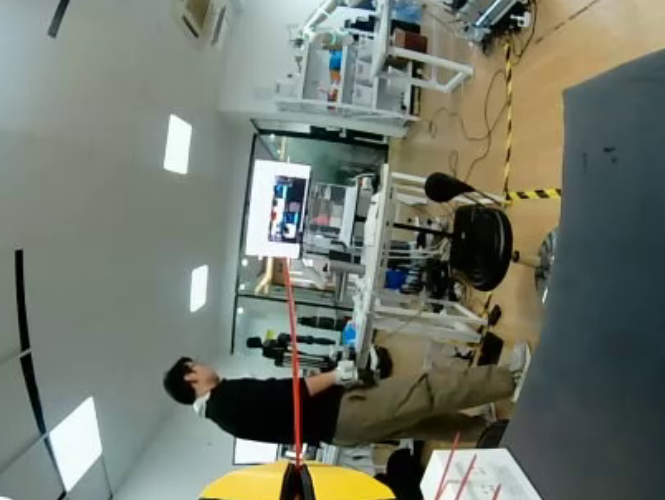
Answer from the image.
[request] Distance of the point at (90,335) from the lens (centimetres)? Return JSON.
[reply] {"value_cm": 213}
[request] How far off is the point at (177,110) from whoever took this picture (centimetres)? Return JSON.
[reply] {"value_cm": 316}
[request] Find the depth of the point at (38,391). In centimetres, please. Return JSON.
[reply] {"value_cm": 148}
